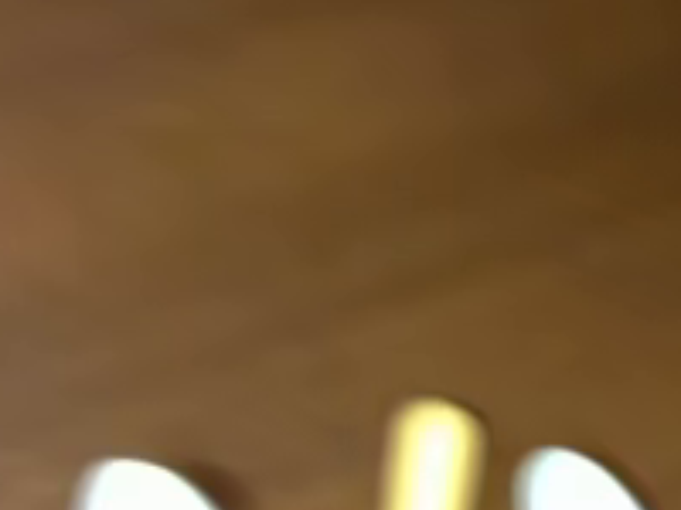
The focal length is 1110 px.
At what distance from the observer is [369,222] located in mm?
376

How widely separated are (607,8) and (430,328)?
0.459 feet

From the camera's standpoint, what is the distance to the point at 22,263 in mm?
384

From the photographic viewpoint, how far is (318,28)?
41.0 cm

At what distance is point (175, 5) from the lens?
16.53 inches

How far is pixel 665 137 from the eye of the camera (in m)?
0.377

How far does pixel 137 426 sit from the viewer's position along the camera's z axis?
356 mm

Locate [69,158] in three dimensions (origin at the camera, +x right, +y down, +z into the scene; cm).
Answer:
(-8.8, -3.2, 39.8)

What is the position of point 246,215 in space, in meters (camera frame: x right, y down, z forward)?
(-0.029, -0.012, 0.382)

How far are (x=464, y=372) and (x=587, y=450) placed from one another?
46 mm

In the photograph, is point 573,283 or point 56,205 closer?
point 573,283

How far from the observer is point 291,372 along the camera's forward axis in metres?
0.357

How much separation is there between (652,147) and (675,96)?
2.3cm

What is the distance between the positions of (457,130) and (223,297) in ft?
0.322

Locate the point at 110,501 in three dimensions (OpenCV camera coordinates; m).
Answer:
(-0.066, 0.074, 0.339)

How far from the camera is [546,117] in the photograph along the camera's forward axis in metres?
0.385

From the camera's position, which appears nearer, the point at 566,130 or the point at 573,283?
the point at 573,283

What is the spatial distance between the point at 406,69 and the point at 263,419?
0.443 ft

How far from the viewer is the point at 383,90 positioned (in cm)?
39.7

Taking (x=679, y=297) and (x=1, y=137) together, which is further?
(x=1, y=137)

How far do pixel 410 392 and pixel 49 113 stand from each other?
0.527 feet
